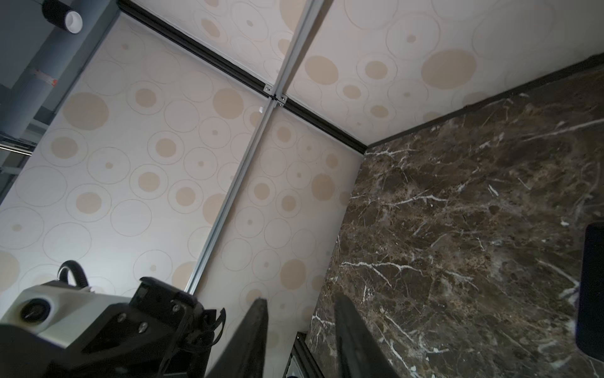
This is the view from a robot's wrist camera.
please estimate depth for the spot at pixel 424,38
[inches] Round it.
The estimated depth of the spot at pixel 424,38 from the camera is 17 inches.
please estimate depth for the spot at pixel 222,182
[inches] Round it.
The estimated depth of the spot at pixel 222,182 from the camera is 29 inches.
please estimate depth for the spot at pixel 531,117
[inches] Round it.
The estimated depth of the spot at pixel 531,117 from the camera is 15 inches.
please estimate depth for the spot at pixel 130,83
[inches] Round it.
The estimated depth of the spot at pixel 130,83 from the camera is 26 inches.
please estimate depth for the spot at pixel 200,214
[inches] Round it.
The estimated depth of the spot at pixel 200,214 from the camera is 28 inches.
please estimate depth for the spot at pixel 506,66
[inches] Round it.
The estimated depth of the spot at pixel 506,66 from the camera is 16 inches.
